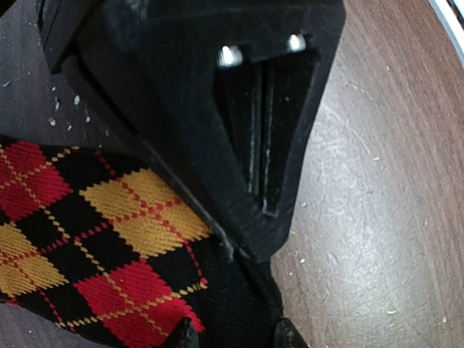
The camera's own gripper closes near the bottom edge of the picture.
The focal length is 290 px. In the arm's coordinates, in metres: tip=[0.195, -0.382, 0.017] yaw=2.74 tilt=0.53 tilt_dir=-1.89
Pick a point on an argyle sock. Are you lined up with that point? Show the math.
Argyle sock: at (74, 235)
Going straight down, the gripper lands at: (234, 331)
Offset right in the image: about -0.063 m
Offset up in the image: about 0.032 m
Image right, in the arm's axes = (cos(yaw), sin(yaw)) = (cos(2.74), sin(2.74)) = (-0.920, 0.391)
Image up, in the arm's axes = (-sin(yaw), cos(yaw)) = (-0.391, -0.920)
Move = offset right * image right + offset up * image up = -0.063 * (-0.920, 0.391) + 0.032 * (-0.391, -0.920) = (0.045, -0.054) m
Goal = tip + move = (0.195, -0.382) + (0.045, -0.054) = (0.240, -0.436) m
Distance to move = sqrt(0.045^2 + (-0.054)^2) = 0.070 m
Lined up (within 0.02 m)? 0.070 >= 0.02, so no
